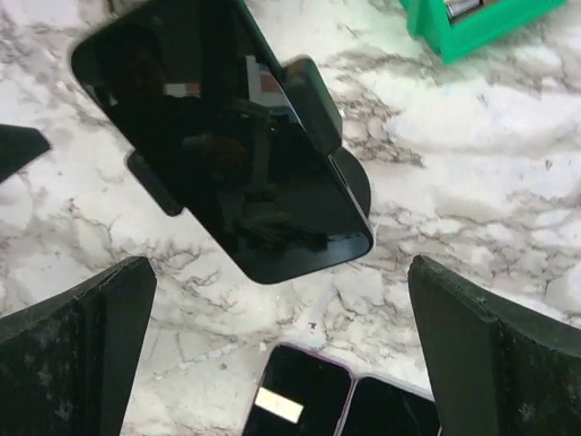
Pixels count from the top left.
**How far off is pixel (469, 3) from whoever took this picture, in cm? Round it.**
39 cm or so.

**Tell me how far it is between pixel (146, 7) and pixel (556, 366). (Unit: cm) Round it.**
About 15 cm, straight-line.

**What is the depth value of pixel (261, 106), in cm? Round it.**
About 16 cm from the camera.

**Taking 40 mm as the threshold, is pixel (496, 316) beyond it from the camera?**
Yes.

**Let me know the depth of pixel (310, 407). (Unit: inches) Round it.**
It's 14 in away.

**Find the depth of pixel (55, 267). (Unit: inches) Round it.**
Approximately 17 in.

